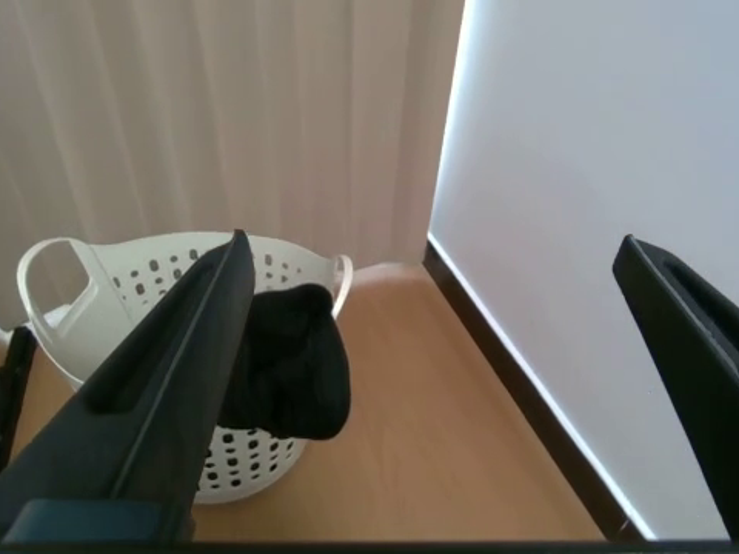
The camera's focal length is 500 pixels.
A string stretched from the surface at 26,383 to the surface at 310,213 would measure 65.1 cm.
Seen from the camera, the surface at 454,465 lies at a depth of 88.6 cm.
The camera sees the surface at 310,213 at a depth of 114.1 cm.
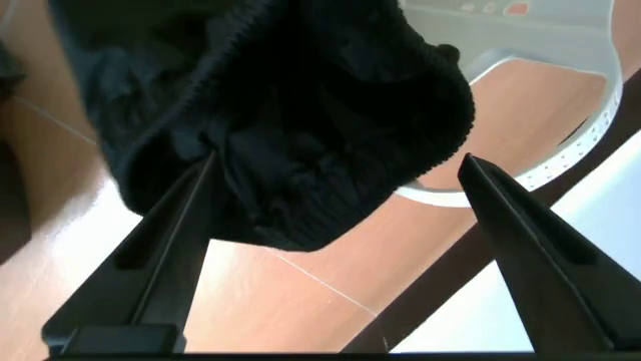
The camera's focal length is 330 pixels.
A string stretched from the surface at 429,230 to the surface at 612,197 would measure 27.5 cm.
Seen from the camera, the surface at 596,214 lies at a depth of 47.6 cm.
The camera sees the surface at 586,200 at a depth of 49.9 cm.
